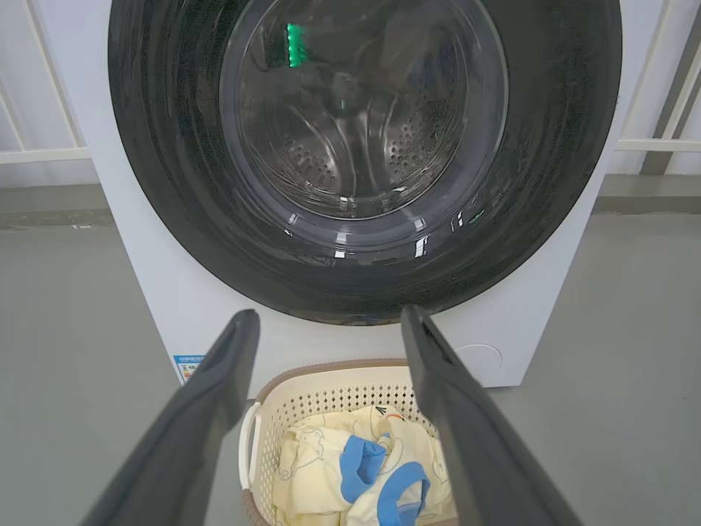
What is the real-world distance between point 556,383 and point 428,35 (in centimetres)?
60.9

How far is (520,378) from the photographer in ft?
2.02

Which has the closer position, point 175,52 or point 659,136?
point 175,52

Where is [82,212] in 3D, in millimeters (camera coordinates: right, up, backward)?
(-862, 162, -1117)

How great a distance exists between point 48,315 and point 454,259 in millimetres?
899

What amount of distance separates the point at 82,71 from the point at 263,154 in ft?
0.60

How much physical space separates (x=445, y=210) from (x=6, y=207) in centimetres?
143.5

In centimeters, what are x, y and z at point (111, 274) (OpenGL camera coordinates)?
(-63.3, -3.1, -92.9)

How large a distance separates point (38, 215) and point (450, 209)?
131.9 cm

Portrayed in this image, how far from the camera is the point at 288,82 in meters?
0.37

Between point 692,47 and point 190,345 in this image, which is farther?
point 692,47

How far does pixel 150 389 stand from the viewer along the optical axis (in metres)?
0.63

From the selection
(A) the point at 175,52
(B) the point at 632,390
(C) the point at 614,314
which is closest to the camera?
(A) the point at 175,52

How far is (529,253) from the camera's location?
41.1cm

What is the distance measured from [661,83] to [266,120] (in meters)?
1.46

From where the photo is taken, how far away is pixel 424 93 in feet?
1.27

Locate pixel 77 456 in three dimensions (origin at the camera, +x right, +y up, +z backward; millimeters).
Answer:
(-411, -293, -523)

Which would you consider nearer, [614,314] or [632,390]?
[632,390]

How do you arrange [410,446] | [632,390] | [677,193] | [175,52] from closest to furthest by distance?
[175,52] < [410,446] < [632,390] < [677,193]

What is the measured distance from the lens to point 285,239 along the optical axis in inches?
16.57

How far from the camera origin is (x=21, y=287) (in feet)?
2.86

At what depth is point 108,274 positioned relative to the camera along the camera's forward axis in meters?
0.93

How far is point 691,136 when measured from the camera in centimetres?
125.3
